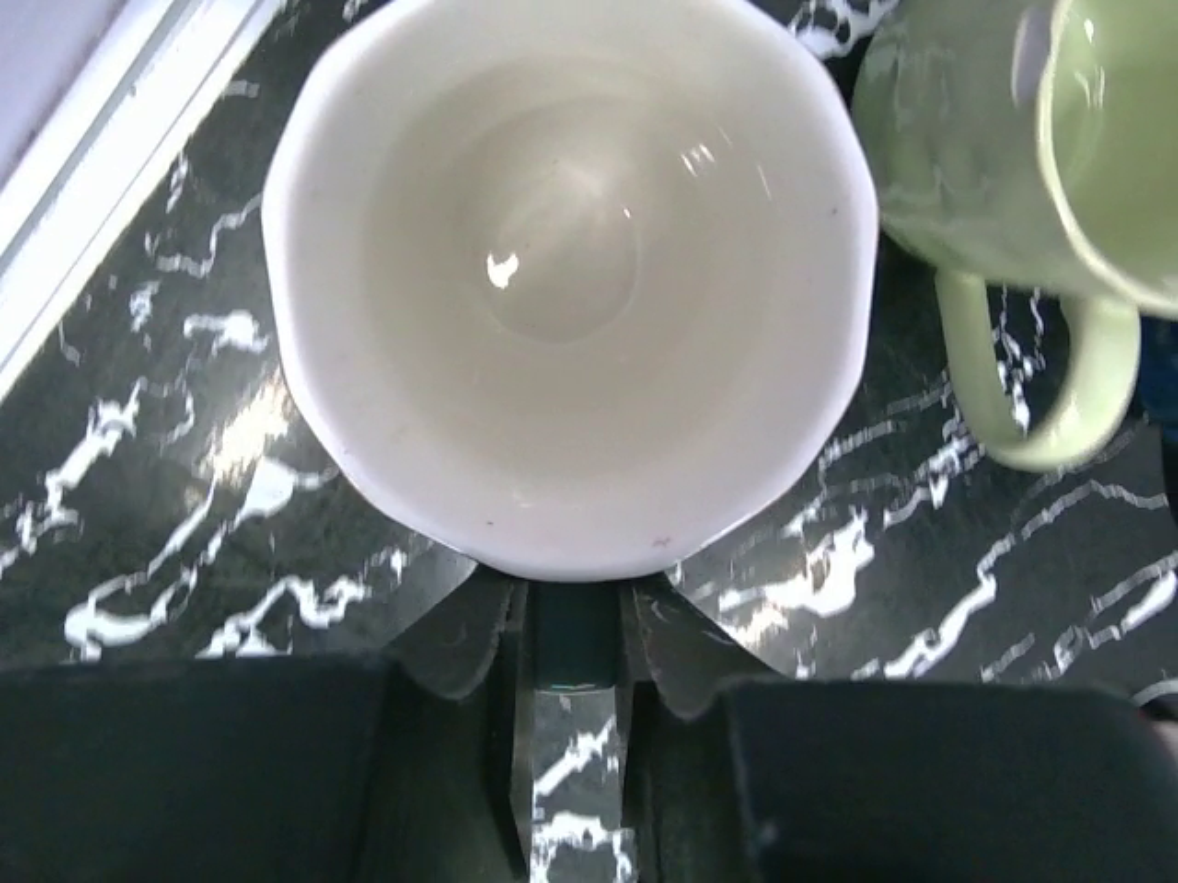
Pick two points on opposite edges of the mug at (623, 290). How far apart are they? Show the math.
Real size ≈ 8.1 cm
Opposite edges: (273, 290), (869, 290)
Size in pixels = 869 - 273 = 596 px
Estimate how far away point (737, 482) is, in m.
0.11
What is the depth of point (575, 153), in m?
0.12
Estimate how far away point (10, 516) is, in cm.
21.4
